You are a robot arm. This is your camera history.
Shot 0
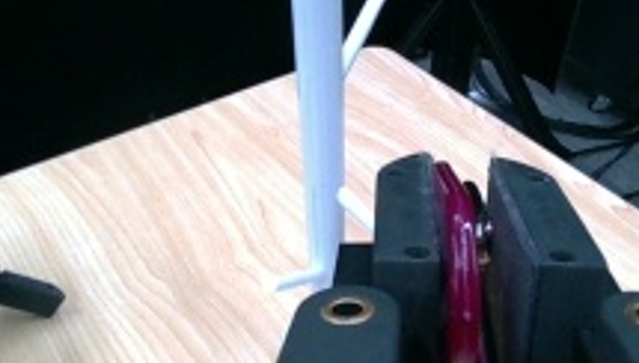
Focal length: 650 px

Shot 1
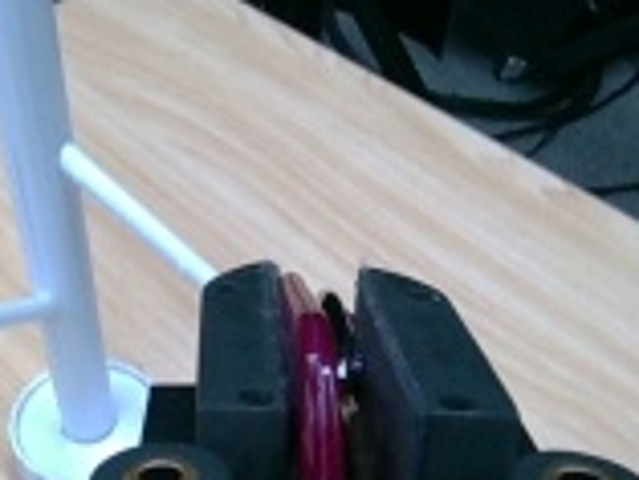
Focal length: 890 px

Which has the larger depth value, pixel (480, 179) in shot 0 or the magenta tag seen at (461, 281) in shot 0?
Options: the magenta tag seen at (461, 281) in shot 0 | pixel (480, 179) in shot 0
pixel (480, 179) in shot 0
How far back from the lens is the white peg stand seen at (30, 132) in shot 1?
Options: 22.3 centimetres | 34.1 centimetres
22.3 centimetres
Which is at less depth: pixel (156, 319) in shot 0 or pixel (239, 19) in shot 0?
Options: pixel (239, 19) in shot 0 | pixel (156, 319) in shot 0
pixel (156, 319) in shot 0
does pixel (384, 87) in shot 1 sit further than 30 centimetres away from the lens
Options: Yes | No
Yes
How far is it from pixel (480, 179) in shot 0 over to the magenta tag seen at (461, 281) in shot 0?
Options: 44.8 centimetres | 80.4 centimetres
44.8 centimetres
